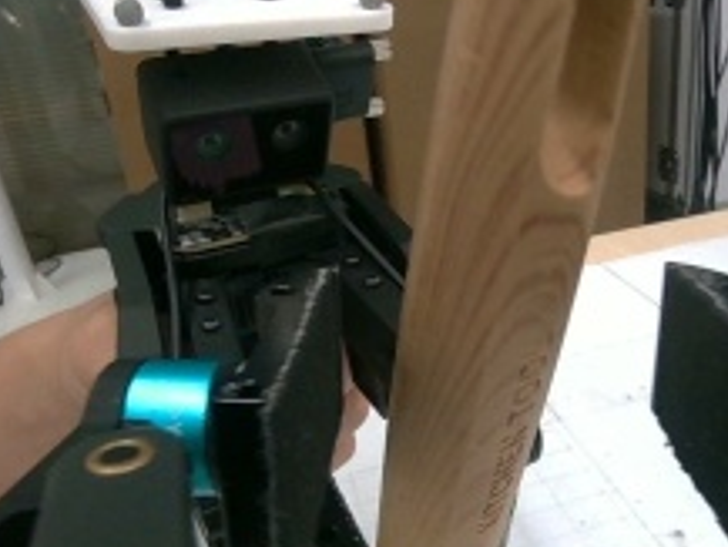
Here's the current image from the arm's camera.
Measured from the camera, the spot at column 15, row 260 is 190.9 cm away.
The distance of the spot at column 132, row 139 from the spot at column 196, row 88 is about 161.2 cm.
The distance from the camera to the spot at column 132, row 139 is 169.5 cm.
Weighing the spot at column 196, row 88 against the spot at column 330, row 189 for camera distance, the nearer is the spot at column 196, row 88.
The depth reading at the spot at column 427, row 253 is 9.0 cm.
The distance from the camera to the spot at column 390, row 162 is 186.0 cm.
